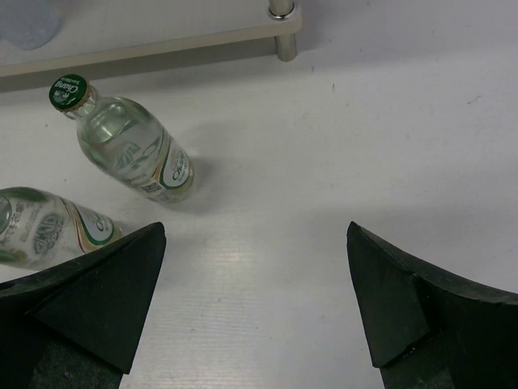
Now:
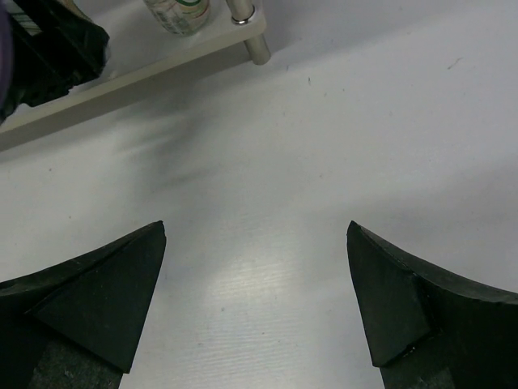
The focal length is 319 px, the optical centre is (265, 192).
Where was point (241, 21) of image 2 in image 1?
[278, 16]
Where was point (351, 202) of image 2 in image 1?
[357, 216]
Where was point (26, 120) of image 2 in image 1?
[28, 70]
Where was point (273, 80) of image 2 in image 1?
[297, 80]
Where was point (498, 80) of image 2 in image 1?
[508, 125]
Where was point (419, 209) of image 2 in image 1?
[419, 234]
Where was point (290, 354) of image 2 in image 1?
[281, 350]
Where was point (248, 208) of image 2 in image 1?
[256, 205]
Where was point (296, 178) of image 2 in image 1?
[307, 184]
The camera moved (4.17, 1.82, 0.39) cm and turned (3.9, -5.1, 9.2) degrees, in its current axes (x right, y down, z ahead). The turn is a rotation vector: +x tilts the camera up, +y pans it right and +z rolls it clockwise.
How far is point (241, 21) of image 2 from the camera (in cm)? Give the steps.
Same point in image 1: (278, 16)
Lens distortion: small
With the camera's turn undone = (278, 16) rotated by (-3.9, 5.1, -9.2) degrees = (280, 41)
Disparity in x = 280 - 241 = 39 px
Pixels from centre = 280 - 265 = 15 px
Depth = (focal length * move right - pixels from centre * move ahead) / disparity = (319 * 4.17 - 15 * 0.39) / 39 = (1330.23 - 5.85) / 39 = 1324.38 / 39 = 34.0 cm
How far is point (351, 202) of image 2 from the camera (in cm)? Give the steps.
Same point in image 1: (357, 216)
Lens distortion: small
With the camera's turn undone = (357, 216) rotated by (-3.9, 5.1, -9.2) degrees = (394, 221)
Disparity in x = 394 - 351 = 43 px
Pixels from centre = 394 - 265 = 129 px
Depth = (focal length * move right - pixels from centre * move ahead) / disparity = (319 * 4.17 - 129 * 0.39) / 43 = (1330.23 - 50.31) / 43 = 1279.92 / 43 = 29.8 cm
